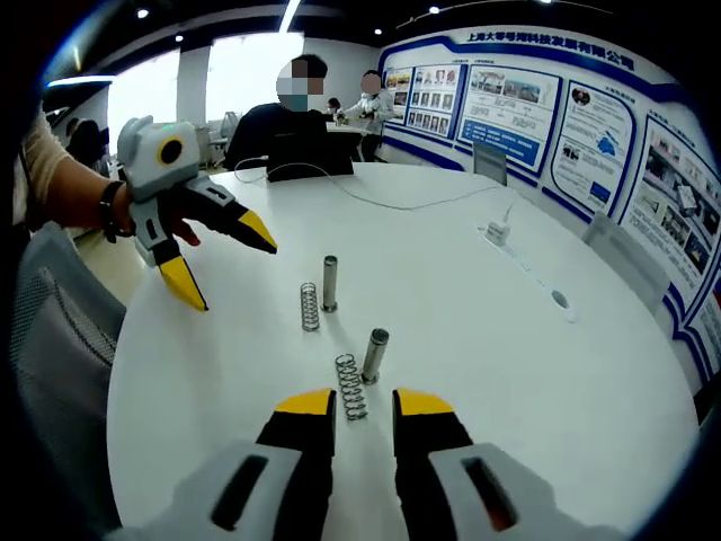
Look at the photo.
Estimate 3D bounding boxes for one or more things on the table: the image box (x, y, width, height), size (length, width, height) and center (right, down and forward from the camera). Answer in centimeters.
metal pin: [362, 328, 28, 56]; [1.3, 1.0, 5.8]; [0.8, 6.3, 15.5] cm
metal pin: [322, 256, 16, 56]; [1.3, 0.7, 5.7]; [-2.7, 1.6, 21.0] cm

